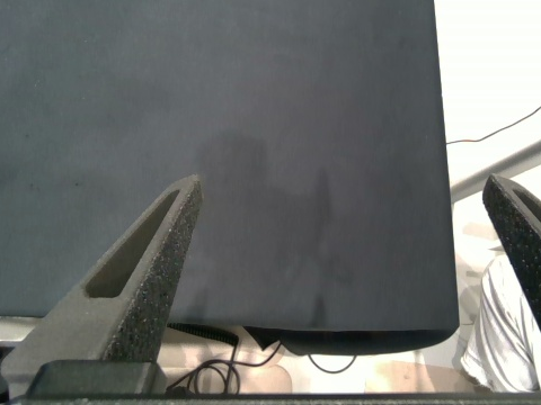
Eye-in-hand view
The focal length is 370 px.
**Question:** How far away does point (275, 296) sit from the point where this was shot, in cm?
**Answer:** 32.7 cm

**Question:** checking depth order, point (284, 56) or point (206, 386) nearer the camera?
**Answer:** point (284, 56)

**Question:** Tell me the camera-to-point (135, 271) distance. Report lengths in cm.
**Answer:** 8.8 cm

